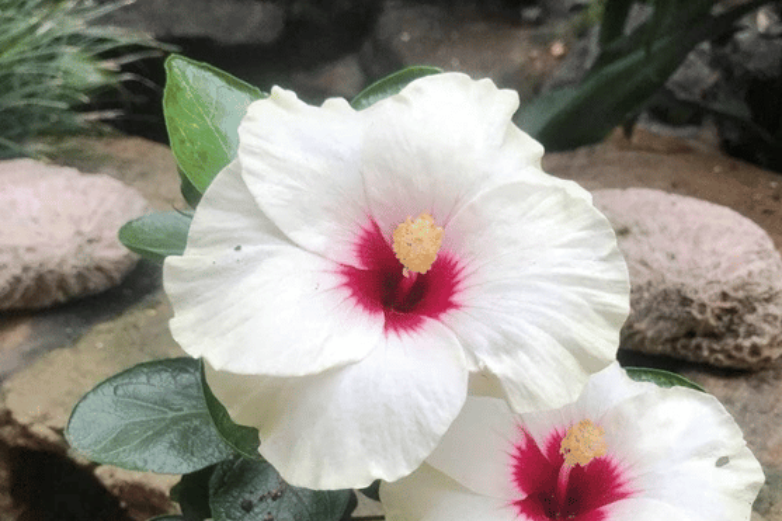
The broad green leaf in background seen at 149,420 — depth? 50.9 cm
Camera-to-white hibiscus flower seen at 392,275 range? 44.8 cm
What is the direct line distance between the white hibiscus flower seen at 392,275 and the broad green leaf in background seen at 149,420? 11.9 cm
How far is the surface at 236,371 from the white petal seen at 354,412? 3.6 cm
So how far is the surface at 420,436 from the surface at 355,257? 6.7 cm
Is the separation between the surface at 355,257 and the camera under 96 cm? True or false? true
